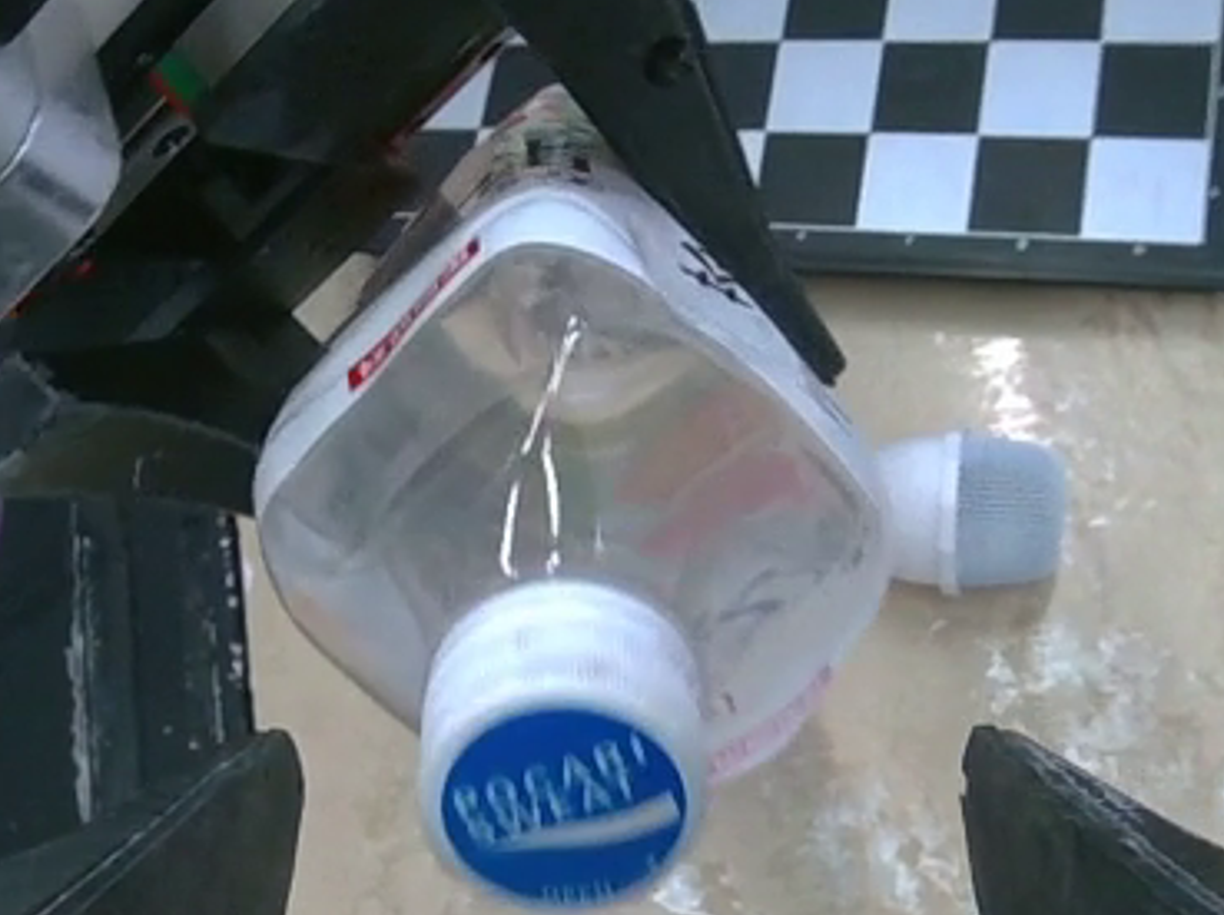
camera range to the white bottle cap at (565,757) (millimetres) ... 126
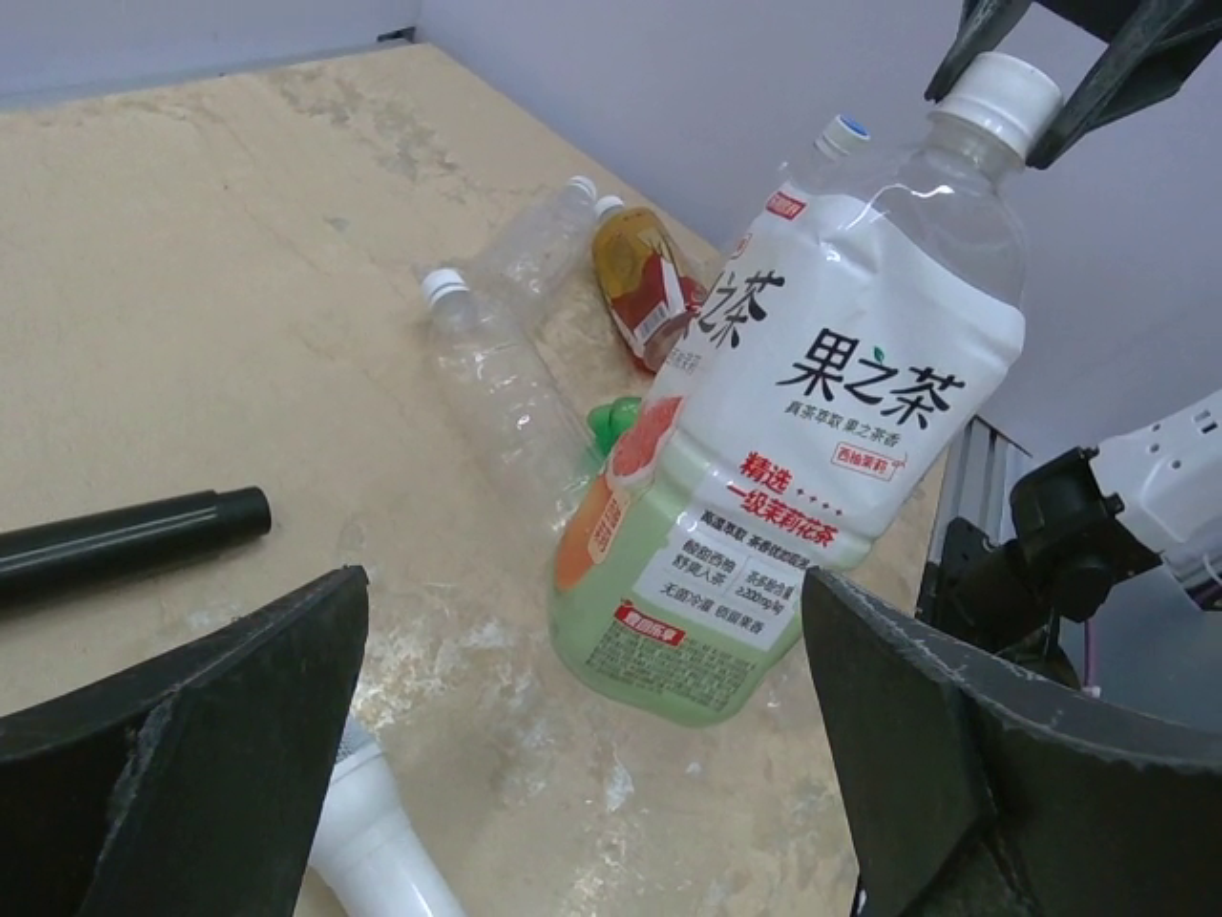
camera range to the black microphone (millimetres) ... 301
